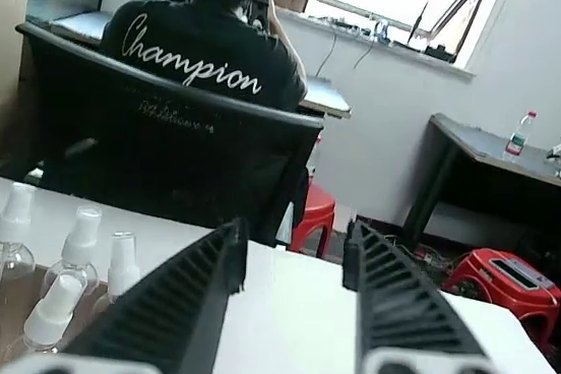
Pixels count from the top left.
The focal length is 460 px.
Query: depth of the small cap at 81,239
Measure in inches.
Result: 13.2
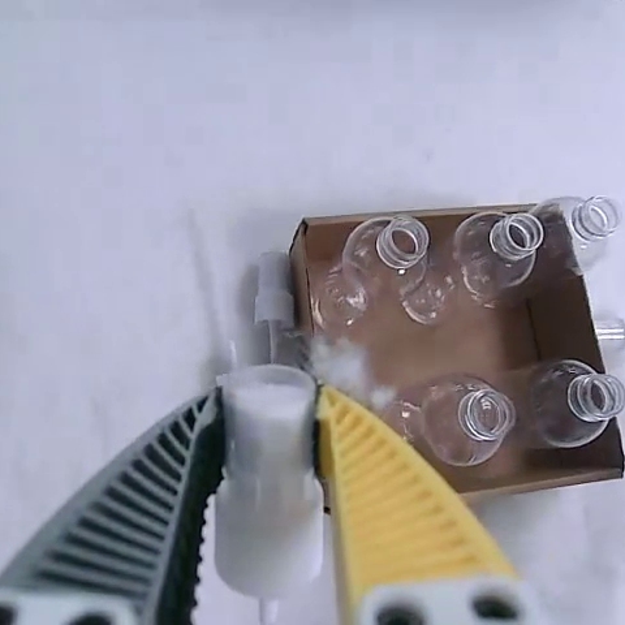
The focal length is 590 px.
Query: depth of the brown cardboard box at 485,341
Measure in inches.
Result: 14.5
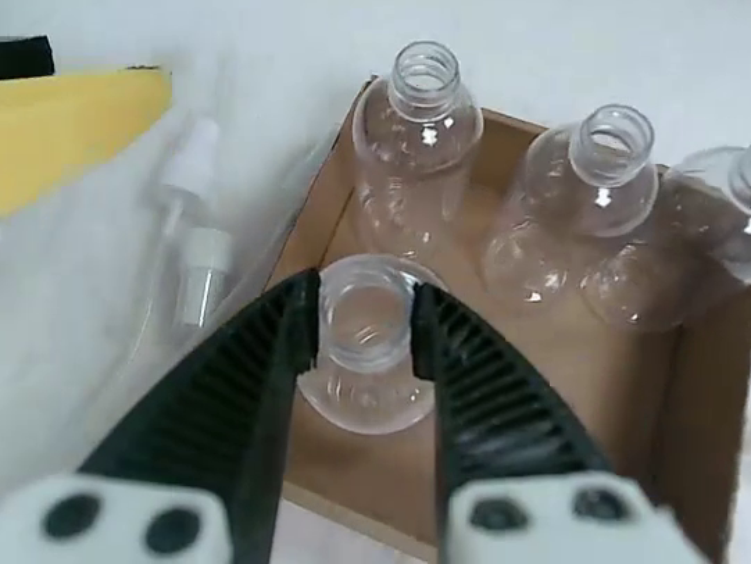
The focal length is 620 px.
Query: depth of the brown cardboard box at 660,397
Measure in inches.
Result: 10.0
